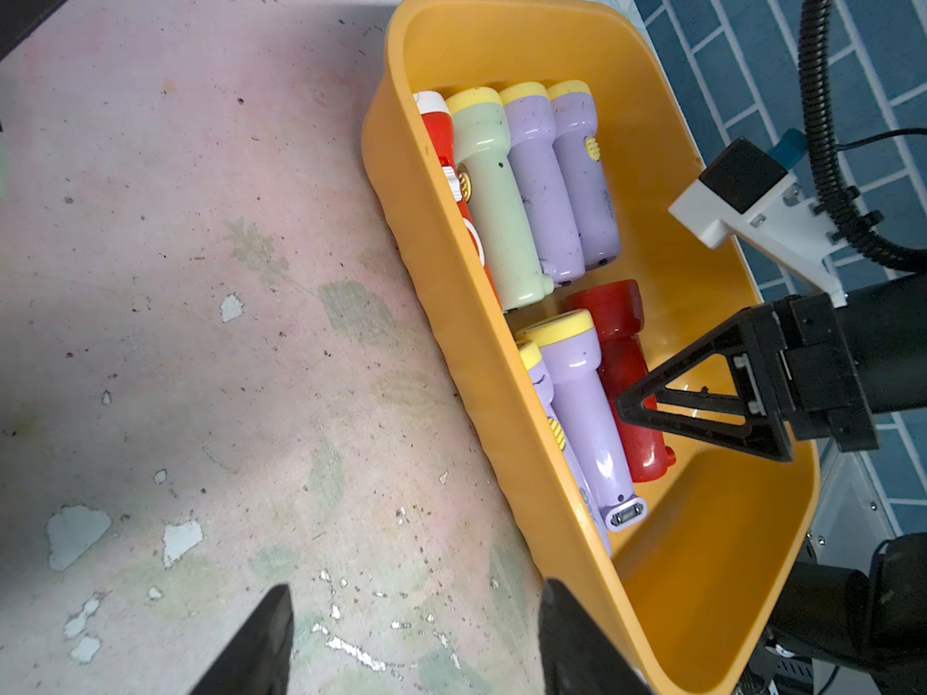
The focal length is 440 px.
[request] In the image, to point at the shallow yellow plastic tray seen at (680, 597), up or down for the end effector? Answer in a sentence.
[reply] That's a move down.
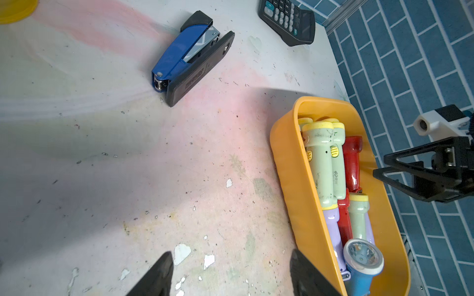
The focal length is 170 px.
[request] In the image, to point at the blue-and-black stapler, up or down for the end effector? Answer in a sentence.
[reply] That's a move up.
